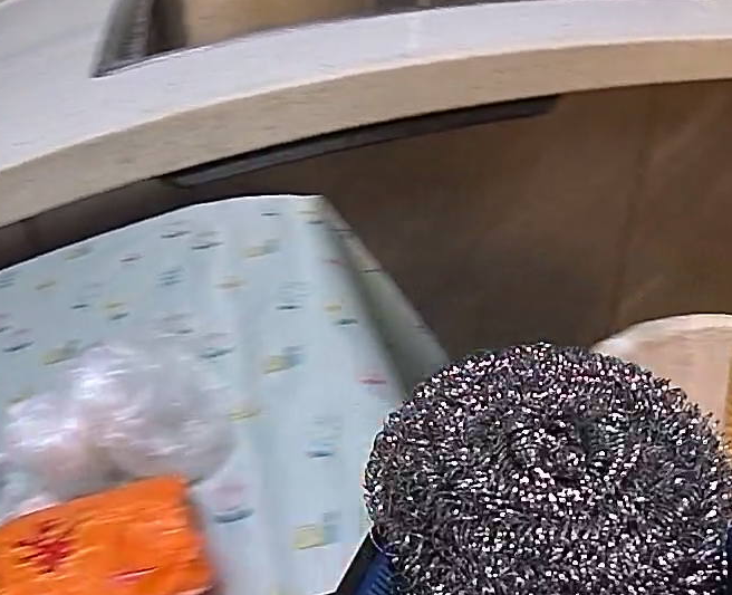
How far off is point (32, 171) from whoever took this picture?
It's 41.5 centimetres away.
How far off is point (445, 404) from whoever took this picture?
It's 12.8 centimetres away.
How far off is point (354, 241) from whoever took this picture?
It's 49.8 centimetres away.
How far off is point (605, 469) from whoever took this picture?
It's 11.0 centimetres away.
